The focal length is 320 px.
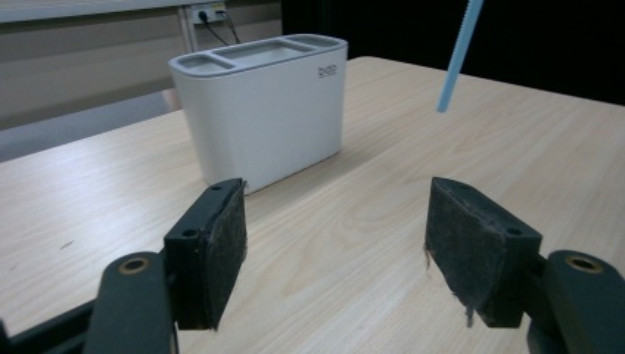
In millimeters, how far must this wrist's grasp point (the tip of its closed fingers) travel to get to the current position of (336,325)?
105

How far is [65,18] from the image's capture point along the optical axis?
1116 mm

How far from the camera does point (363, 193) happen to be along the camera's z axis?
0.286 metres

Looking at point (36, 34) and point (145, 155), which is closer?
point (145, 155)

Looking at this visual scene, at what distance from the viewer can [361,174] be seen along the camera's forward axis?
31.1cm

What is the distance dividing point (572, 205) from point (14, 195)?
498 mm

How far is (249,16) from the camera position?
146.2 cm

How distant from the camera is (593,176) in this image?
0.981 ft

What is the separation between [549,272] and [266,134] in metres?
0.225

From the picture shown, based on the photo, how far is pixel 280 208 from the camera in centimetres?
27.1

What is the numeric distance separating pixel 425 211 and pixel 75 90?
144.5 cm

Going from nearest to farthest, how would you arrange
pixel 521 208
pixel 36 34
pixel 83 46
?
1. pixel 521 208
2. pixel 36 34
3. pixel 83 46

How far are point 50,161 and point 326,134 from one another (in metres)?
0.304

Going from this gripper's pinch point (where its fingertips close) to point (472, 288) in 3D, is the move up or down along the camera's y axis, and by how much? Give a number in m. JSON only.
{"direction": "down", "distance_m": 0.020}

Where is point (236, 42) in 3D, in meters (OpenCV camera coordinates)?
(-0.350, -0.623, 1.470)

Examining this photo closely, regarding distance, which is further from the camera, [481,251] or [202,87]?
[202,87]

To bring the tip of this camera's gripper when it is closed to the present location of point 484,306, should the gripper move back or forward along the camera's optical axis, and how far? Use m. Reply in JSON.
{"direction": "back", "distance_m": 0.040}

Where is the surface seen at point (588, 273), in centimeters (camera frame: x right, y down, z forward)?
(5.3, 1.8, 6.1)

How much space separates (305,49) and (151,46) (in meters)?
1.338

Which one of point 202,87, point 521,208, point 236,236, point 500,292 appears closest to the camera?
point 500,292

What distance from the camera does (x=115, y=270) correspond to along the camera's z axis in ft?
0.213

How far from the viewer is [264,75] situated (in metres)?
0.238

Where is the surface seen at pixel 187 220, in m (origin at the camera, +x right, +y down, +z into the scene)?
(-0.029, 0.010, 0.075)

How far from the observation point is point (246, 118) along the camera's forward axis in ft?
0.804

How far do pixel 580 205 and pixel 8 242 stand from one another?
0.461 metres

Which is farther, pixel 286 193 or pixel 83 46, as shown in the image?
pixel 83 46

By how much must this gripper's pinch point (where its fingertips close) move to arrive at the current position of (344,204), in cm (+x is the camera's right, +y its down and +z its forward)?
(1.7, 1.6, 16.0)
